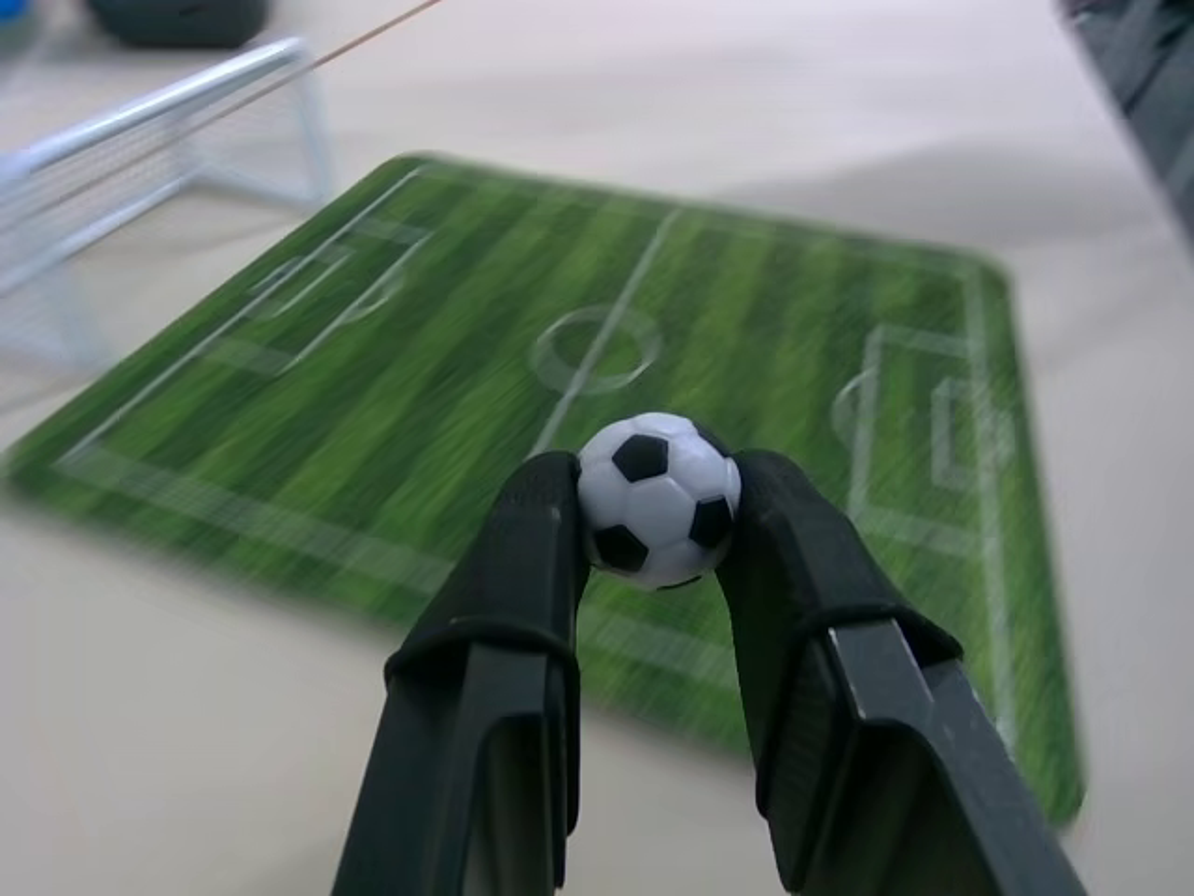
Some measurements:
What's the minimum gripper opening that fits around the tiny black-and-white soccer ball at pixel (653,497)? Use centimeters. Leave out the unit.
1.9
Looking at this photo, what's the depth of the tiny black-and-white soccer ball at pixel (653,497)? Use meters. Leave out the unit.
0.085
